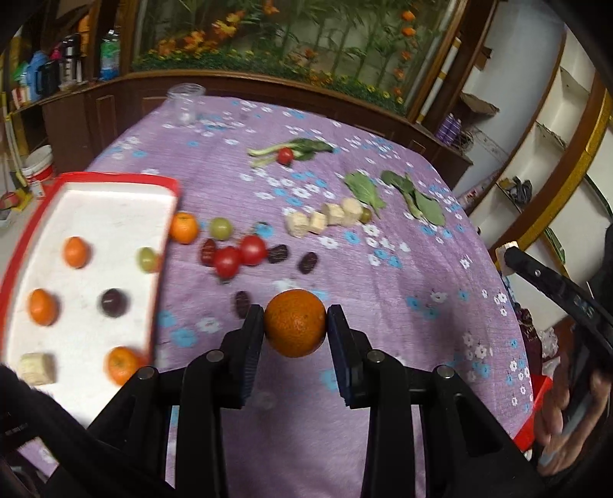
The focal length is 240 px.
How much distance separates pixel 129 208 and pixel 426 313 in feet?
1.369

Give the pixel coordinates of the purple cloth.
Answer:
[421, 326]

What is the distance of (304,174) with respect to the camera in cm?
39.9

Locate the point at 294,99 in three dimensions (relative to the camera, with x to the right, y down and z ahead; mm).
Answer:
(-1, -844, 1117)

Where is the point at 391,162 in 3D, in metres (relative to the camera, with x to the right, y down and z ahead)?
(0.263, -0.241, 0.572)

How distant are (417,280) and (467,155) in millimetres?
1746

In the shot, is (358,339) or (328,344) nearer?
(358,339)

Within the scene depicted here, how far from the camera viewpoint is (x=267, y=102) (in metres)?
1.120

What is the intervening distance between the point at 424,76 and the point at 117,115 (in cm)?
192.3

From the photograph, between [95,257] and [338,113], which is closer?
[95,257]

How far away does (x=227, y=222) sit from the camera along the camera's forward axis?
26.1 cm

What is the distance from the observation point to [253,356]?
0.089 m

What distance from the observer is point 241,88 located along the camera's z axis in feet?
3.368

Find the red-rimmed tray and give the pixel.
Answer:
(23, 238)

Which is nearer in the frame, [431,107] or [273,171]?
[273,171]

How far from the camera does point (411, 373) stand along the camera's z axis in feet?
0.233

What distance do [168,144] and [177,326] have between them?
350mm

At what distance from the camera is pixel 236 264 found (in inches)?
8.98

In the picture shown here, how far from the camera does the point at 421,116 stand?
134.9 centimetres
